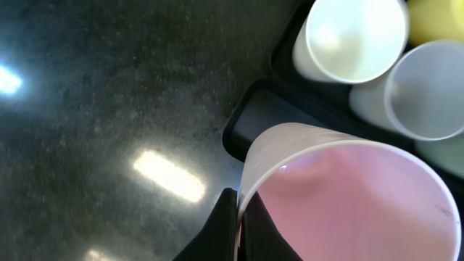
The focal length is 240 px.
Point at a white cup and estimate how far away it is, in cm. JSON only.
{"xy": [409, 101], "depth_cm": 18.8}
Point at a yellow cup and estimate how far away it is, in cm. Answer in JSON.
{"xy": [436, 14], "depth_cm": 19.5}
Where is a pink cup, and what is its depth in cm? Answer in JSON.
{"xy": [358, 200], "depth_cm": 13.2}
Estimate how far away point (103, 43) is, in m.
0.26
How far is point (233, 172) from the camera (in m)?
0.27
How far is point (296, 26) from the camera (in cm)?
25.8
